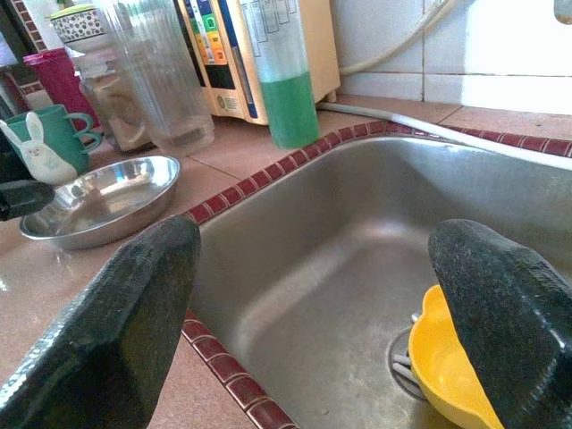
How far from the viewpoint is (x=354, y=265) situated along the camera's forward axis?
0.461 metres

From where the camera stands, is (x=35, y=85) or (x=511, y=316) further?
(x=35, y=85)

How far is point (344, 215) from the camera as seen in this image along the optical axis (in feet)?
1.545

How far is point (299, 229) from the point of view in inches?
17.02

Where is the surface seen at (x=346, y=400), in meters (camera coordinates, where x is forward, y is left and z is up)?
(0.324, -0.055, -0.174)

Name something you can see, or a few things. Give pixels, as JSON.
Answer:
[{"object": "yellow bowl", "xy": [442, 365]}]

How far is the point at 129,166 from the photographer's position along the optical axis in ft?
1.398

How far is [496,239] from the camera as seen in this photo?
79 millimetres

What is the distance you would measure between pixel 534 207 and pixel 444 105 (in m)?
0.172

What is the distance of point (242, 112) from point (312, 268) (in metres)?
0.228

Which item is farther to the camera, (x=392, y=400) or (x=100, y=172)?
(x=100, y=172)

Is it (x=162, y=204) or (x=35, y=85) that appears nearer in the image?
(x=162, y=204)

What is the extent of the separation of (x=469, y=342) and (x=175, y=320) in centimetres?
6.8

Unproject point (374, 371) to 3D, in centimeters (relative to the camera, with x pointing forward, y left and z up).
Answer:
(34.2, -8.4, -15.6)

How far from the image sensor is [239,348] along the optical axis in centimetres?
37.9

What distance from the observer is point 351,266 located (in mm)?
461

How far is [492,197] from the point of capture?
1.197 feet

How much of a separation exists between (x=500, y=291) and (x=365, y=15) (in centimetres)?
49.5
